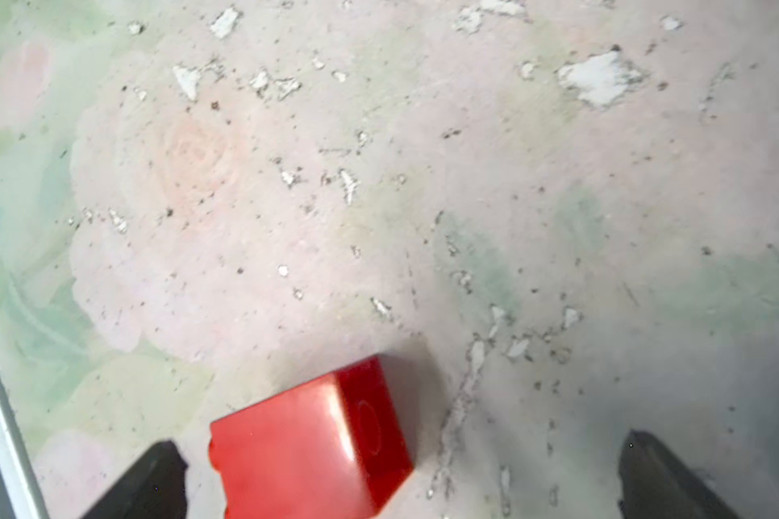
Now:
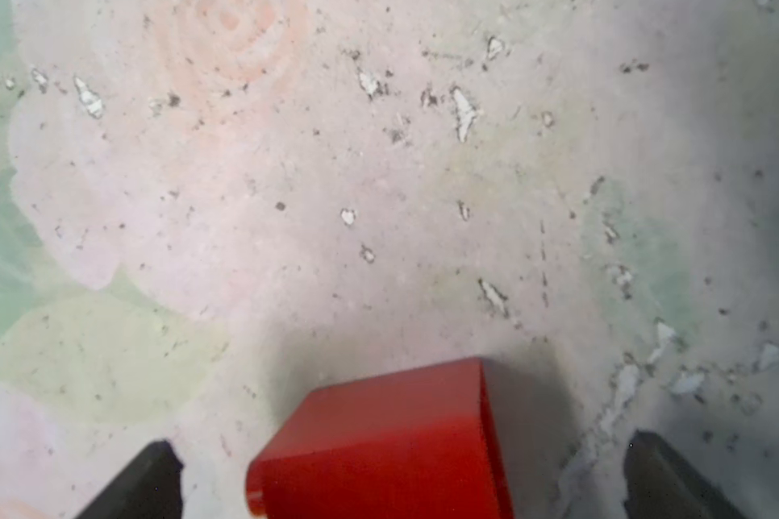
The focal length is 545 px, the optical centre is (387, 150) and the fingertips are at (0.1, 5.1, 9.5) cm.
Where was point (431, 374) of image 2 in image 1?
[344, 369]
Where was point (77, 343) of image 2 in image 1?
[118, 392]
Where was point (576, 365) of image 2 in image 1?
[442, 348]
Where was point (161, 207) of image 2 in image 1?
[166, 286]
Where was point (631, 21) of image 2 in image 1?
[445, 104]
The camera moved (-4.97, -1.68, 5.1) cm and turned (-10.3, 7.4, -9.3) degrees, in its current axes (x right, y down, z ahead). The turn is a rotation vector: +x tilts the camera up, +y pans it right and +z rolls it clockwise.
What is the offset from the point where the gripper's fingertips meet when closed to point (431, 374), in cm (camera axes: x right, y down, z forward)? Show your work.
Same point in image 1: (344, 369)
Lens distortion: small
Without the rotation = (344, 369) rotated by (10.3, -7.4, 9.3) degrees = (250, 251)
Shift in x = 250 − 431 = -181 px
Pixels from centre = 250 − 387 = -137 px
Depth = (focal length × move right − pixels from centre × move ahead) ÷ shift = (545 × (-4.97) − (-137) × 5.1) ÷ (-181) = (-2708.65 − (-698.7)) ÷ (-181) = -2009.95 ÷ (-181) = 11.1 cm
Right of the camera ≈ 0.9 cm
Down from the camera ≈ 4.3 cm
Offset = (right, down, depth) − fingertips = (0.9, 4.3, 11.1) − (0.1, 5.1, 9.5) = (0.8, -0.8, 1.6) cm
Between the fingers? no
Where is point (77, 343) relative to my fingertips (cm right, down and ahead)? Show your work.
Same point in image 1: (118, 392)
Lens distortion: small, but non-square pixels can throw off triangulation
Depth by eye ≈ 13.0 cm
Right of the camera ≈ -7.5 cm
Down from the camera ≈ 4.3 cm
Offset = (right, down, depth) − fingertips = (-7.5, 4.3, 13.0) − (0.1, 5.1, 9.5) = (-7.6, -0.8, 3.5) cm
Between the fingers? no
